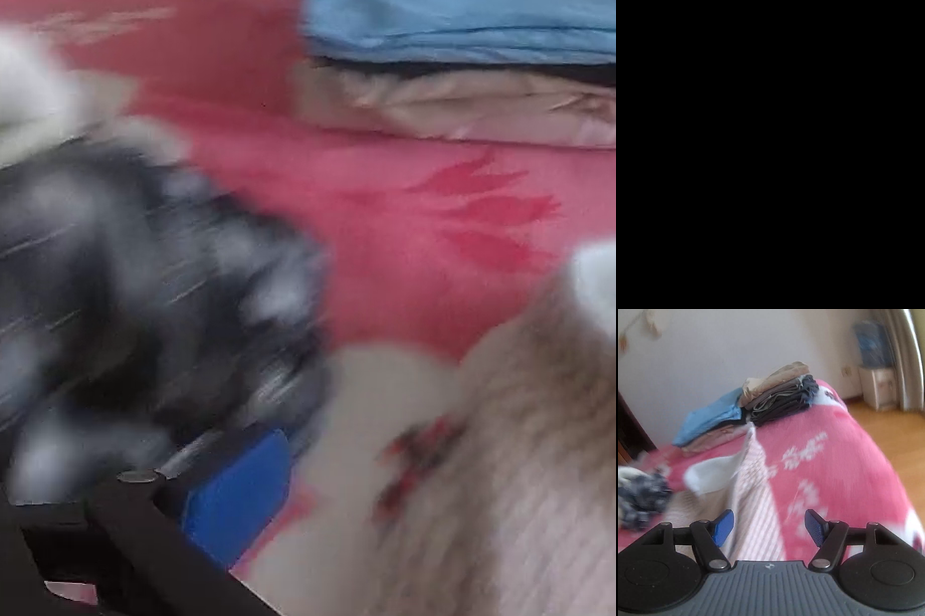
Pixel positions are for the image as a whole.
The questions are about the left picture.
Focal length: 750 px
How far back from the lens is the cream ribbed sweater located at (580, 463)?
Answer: 29.9 cm from the camera.
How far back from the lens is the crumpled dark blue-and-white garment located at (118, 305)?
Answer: 27.2 cm from the camera.
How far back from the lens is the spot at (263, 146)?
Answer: 47.4 cm from the camera.
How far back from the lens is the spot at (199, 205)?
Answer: 28.4 cm from the camera.
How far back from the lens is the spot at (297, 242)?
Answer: 31.2 cm from the camera.
